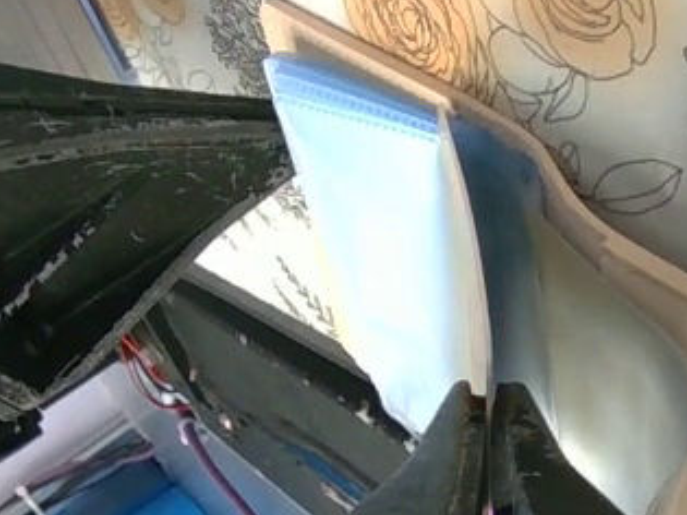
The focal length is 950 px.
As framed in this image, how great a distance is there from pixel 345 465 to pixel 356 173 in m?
0.206

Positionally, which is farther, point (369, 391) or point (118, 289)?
point (369, 391)

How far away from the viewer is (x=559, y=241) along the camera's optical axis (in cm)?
15.4

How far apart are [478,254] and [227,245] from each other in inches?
6.87

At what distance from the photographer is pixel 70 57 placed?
0.949 feet

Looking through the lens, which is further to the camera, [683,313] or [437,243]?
[437,243]

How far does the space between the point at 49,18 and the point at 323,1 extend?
131 millimetres

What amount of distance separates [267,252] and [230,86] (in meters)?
0.068

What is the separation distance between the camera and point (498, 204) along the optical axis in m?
0.160

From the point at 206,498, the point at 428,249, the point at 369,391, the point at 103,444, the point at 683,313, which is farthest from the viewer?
the point at 103,444

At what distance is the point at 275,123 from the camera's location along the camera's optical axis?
0.685 feet

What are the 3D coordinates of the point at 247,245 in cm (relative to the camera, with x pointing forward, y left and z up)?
(30.9, 2.9, 0.4)

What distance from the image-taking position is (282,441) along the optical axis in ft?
1.367

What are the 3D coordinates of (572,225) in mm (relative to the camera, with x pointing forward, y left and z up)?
(149, -37, 5)

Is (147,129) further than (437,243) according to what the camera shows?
Yes

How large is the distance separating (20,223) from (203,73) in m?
0.072

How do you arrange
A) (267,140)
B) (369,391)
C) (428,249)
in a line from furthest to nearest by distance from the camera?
(369,391) → (267,140) → (428,249)

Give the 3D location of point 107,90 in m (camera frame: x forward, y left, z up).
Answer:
(0.204, 0.047, 0.034)

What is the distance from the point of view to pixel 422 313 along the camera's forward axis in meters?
0.197

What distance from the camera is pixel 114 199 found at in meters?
0.204

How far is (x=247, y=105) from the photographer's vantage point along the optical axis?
21.1 cm

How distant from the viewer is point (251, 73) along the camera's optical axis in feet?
0.749

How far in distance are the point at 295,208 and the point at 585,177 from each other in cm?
12.0
